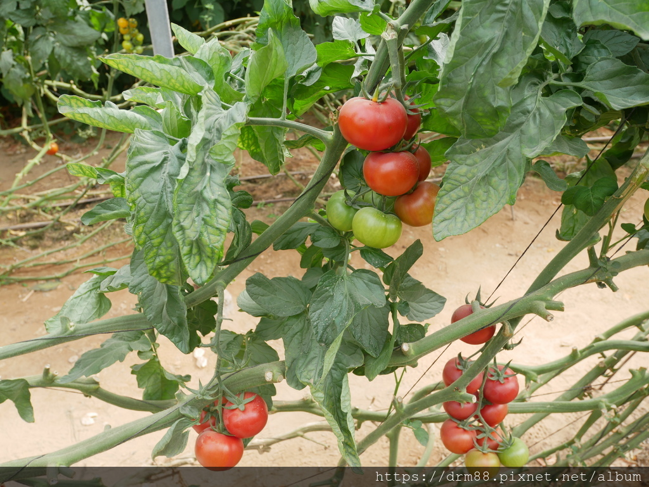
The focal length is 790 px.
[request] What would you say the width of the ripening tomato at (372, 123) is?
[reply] Roughly 6.9 centimetres
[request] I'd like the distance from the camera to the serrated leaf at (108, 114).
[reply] Roughly 77.7 centimetres
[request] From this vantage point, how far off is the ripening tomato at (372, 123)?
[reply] Roughly 77.7 centimetres
